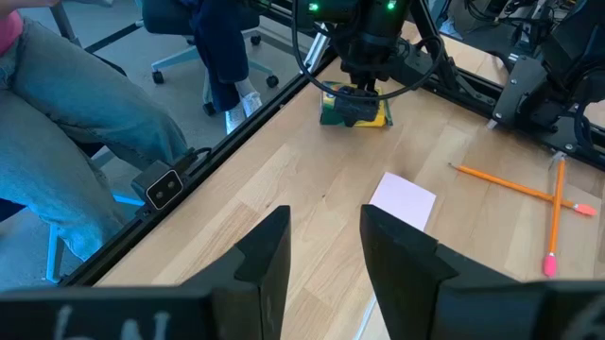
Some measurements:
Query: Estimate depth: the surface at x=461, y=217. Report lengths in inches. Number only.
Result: 16.2
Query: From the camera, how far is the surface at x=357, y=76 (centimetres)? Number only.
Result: 42.5
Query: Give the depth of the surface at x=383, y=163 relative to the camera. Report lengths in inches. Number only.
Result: 17.9
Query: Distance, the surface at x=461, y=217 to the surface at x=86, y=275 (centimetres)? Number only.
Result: 46.9
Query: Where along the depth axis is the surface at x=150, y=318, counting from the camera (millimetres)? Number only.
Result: 34
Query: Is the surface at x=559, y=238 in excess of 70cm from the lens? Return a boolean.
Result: False
